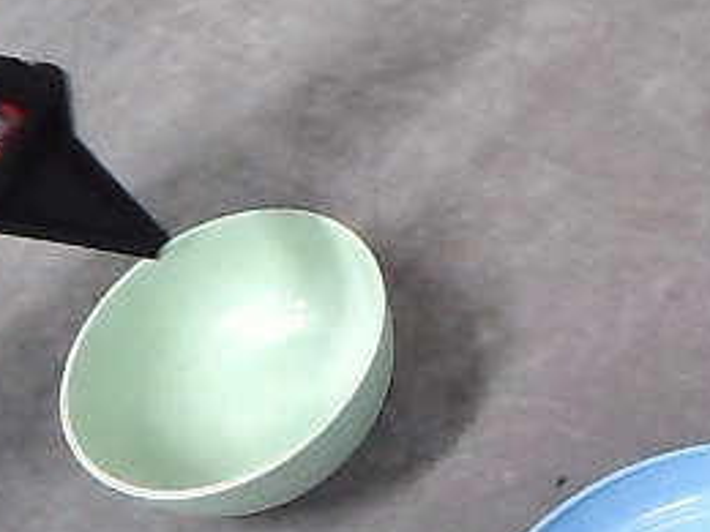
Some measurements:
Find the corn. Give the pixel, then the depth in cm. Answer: Not in frame.
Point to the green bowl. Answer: (230, 358)
